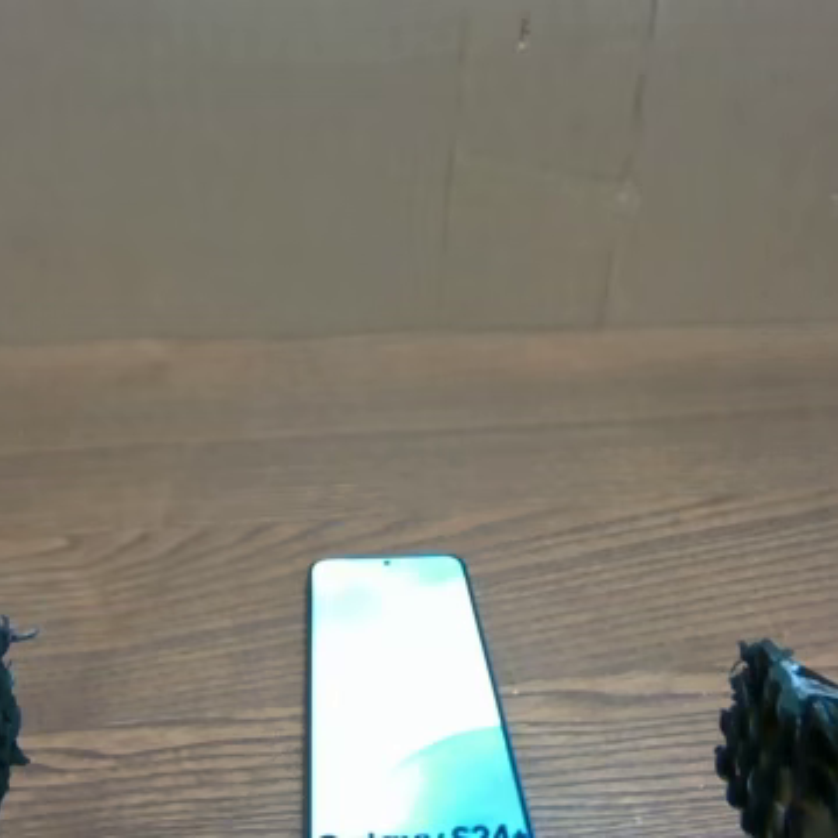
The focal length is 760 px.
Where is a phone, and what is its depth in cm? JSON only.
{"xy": [415, 778], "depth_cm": 26.4}
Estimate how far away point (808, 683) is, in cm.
8.3
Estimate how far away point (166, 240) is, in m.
0.574
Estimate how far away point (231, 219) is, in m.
0.574
